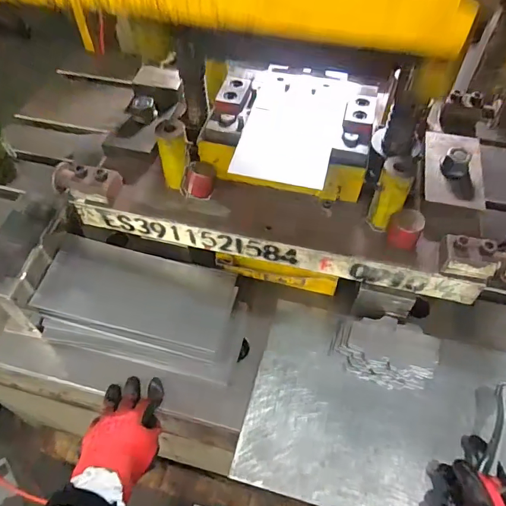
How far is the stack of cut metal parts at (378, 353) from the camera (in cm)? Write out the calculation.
Edges: (334, 333), (435, 369)
Actual size ≈ 15.0 cm
Apparent size = √((435 − 334)² + (369 − 333)²) = 107 px
Focal length ≈ 430 px
Distance = focal length × actual size ÷ apparent size = 430 × 15.0 ÷ 107 = 60.3 cm
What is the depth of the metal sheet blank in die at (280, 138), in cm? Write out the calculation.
Edges: (305, 74), (279, 183)
Actual size ≈ 15.5 cm
Apparent size = √((305 − 279)² + (183 − 74)²) = 112 px
Distance = focal length × actual size ÷ apparent size = 430 × 15.5 ÷ 112 = 59.5 cm
